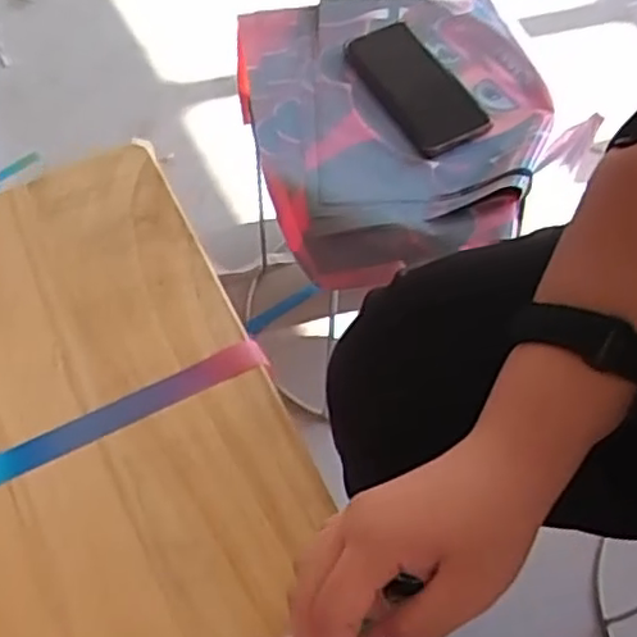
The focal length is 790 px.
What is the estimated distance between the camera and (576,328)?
41.1 centimetres

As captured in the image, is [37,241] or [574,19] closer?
[37,241]

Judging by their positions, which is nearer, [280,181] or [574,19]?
[280,181]

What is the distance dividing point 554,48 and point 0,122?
0.96 m

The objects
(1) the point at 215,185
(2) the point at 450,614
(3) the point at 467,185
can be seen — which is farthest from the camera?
(1) the point at 215,185

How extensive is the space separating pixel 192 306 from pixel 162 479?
0.406 ft

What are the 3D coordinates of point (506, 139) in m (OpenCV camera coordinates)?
(0.175, -0.167, 0.735)

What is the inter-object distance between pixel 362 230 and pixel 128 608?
374 mm

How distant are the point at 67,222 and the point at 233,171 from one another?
66.3 cm

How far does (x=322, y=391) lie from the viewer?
1.08 meters

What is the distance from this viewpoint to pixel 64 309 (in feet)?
1.80

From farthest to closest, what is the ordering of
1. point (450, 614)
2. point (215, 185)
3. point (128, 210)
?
point (215, 185), point (128, 210), point (450, 614)

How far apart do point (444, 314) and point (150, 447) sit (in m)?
0.21

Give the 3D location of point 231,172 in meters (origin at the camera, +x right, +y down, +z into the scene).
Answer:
(-0.137, -0.229, 1.228)

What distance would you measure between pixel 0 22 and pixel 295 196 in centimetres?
91.0

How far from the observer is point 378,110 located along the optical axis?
2.459 feet

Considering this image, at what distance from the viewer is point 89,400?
0.52 meters

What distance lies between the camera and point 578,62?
1.40m

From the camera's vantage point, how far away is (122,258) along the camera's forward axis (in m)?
0.57

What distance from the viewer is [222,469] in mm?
493

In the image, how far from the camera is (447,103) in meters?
0.76

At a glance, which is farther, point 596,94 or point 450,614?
point 596,94

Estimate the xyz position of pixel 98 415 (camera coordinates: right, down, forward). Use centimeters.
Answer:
(-14.5, 6.4, 51.3)
